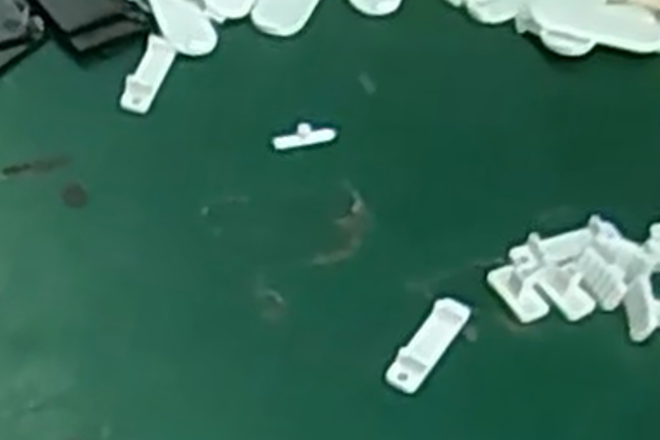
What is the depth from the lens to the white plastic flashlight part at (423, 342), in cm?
36.7
